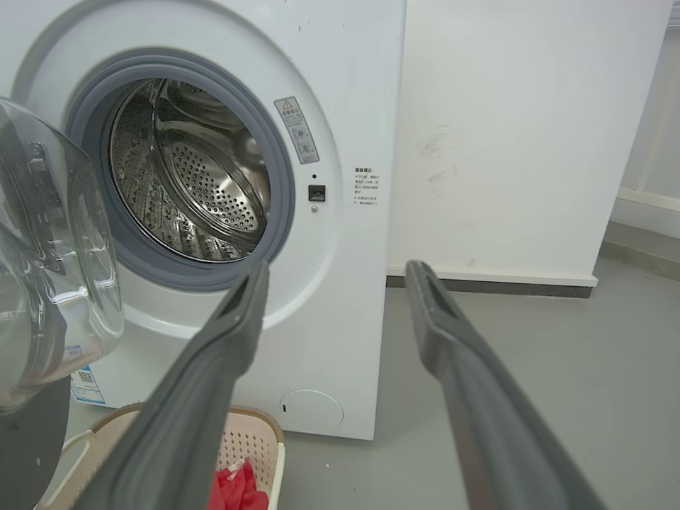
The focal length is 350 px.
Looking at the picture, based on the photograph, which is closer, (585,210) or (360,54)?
(360,54)

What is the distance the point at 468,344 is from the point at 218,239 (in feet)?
2.906

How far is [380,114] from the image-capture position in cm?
39.6

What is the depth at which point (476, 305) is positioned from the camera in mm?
1077

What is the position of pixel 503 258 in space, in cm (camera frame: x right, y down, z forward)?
(49.6, 1.0, 108.7)

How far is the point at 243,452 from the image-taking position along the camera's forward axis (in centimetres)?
57.7

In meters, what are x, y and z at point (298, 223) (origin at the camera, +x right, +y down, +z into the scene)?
(-0.059, -0.044, 0.487)

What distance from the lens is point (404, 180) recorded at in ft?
3.364

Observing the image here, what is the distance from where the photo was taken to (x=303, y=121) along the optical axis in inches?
16.73

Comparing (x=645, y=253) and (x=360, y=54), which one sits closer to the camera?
(x=360, y=54)

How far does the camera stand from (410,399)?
767 millimetres

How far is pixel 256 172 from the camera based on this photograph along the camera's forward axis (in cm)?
83.7

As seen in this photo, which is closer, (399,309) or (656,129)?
(399,309)

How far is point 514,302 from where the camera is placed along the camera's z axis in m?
1.098

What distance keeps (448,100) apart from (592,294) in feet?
2.575

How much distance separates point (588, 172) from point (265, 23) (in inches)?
37.55

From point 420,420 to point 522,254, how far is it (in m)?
0.625

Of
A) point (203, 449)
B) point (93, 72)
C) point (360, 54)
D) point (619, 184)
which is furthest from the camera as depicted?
point (619, 184)

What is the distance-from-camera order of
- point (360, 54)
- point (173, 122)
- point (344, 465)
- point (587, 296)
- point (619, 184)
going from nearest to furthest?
point (360, 54) < point (344, 465) < point (173, 122) < point (619, 184) < point (587, 296)

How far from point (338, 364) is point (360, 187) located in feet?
0.957

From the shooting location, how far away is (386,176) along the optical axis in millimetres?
425

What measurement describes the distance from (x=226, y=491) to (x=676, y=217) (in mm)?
1763

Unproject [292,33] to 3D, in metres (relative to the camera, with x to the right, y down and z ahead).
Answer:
(-0.051, -0.237, 0.371)
